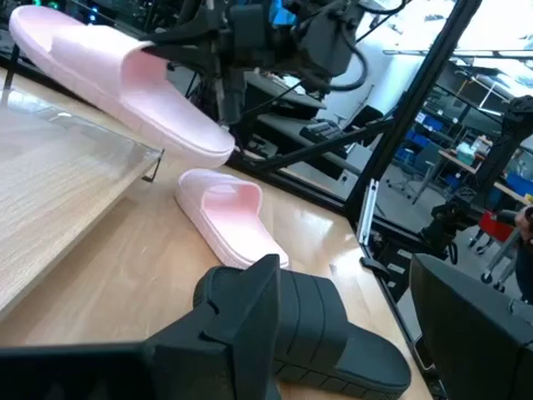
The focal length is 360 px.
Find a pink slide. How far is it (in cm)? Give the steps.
Location: (91, 57)
Edge pixels: (104, 110), (148, 42)
Size in pixels = sqrt((148 - 104)^2 + (110 - 42)^2) = 81 px
True size ≈ 8.7 cm
Distance = focal length * true size / size in pixels = 360 * 8.7 / 81 = 38.7 cm
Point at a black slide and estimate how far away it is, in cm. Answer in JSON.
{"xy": [335, 357], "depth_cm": 29.4}
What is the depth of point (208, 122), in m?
0.437
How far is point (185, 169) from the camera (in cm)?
62.5
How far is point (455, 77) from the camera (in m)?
4.425
